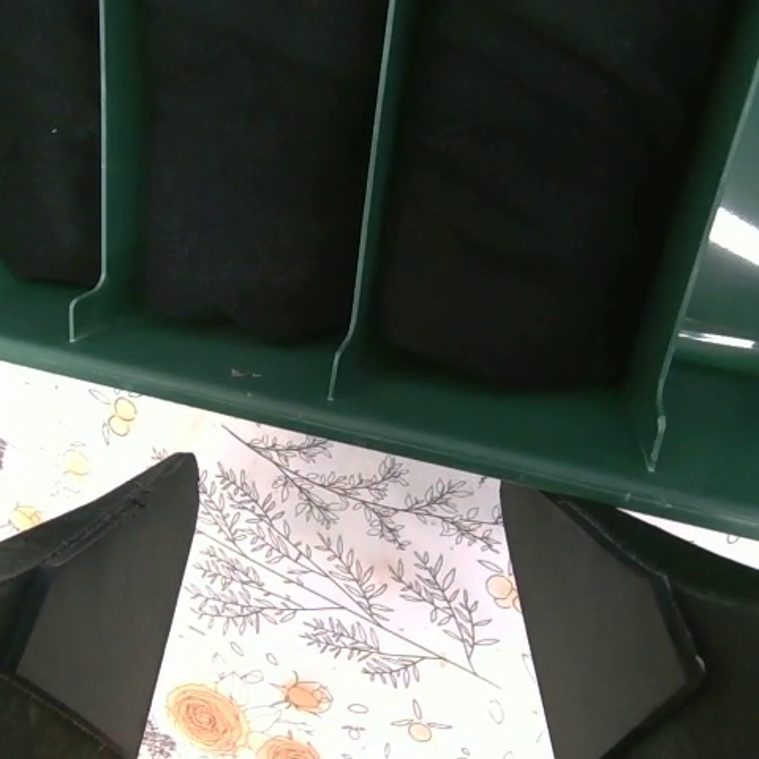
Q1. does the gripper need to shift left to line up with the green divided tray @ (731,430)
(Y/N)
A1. N

